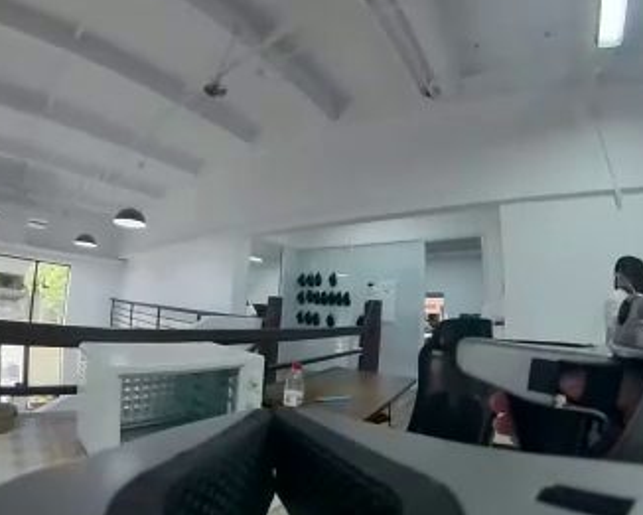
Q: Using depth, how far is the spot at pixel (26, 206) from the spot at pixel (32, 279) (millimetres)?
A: 1533 millimetres
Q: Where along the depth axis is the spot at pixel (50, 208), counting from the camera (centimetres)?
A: 453 centimetres
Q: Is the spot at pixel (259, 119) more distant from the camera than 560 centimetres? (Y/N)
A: N
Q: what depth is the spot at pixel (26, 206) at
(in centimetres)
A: 415 centimetres
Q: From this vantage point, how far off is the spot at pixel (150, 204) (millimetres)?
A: 5717 millimetres
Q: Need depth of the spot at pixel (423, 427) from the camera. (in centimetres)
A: 143 centimetres
